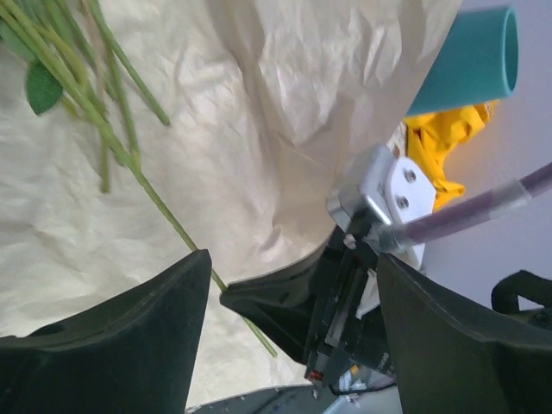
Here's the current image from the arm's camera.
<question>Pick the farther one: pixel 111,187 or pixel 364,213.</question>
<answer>Pixel 111,187 is deeper.</answer>
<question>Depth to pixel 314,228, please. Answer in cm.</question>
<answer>37.0 cm.</answer>
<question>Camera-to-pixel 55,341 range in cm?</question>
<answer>About 6.4 cm from the camera.</answer>
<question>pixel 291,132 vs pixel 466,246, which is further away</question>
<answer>Probably pixel 466,246.</answer>
